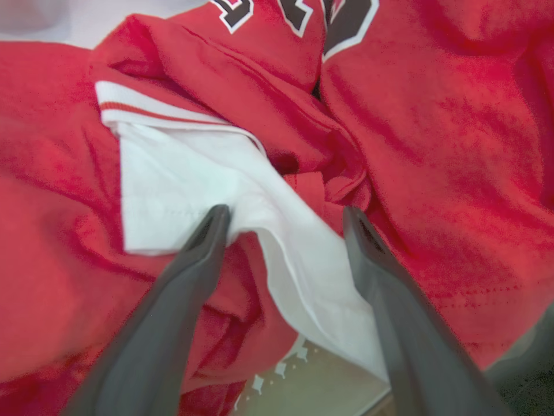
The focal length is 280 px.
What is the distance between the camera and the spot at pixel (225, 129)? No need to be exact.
Looks like 12 cm.
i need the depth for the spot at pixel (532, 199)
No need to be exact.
The spot at pixel (532, 199) sits about 10 cm away.
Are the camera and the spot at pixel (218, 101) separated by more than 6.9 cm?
Yes.
